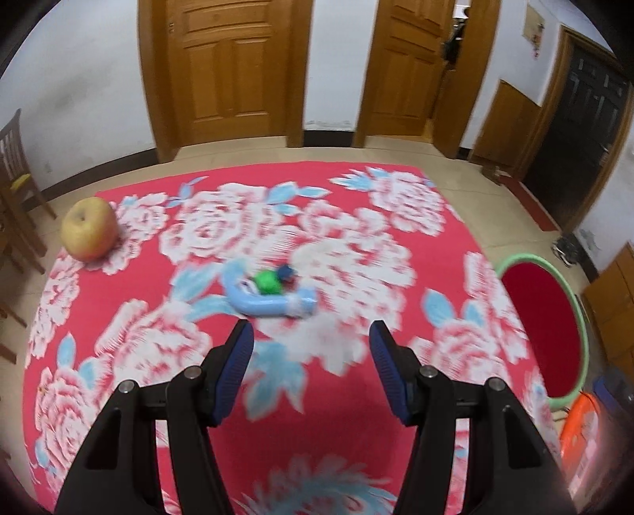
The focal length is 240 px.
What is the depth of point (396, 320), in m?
0.186
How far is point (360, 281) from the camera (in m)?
0.207
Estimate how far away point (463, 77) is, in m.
1.214
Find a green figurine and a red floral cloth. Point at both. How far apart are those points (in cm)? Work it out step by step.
Green figurine: at (267, 281), depth ≈ 17.6 cm
Red floral cloth: at (311, 437), depth ≈ 12.7 cm
Difference across the image ≈ 10.3 cm
Depth difference = 17.6 - 12.7 = 4.9 cm
Straight-line distance = sqrt(difference across the image^2 + depth difference^2) = sqrt(10.3^2 + 4.9^2) = 11.4 cm
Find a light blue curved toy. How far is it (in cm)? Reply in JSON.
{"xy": [245, 299], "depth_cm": 16.9}
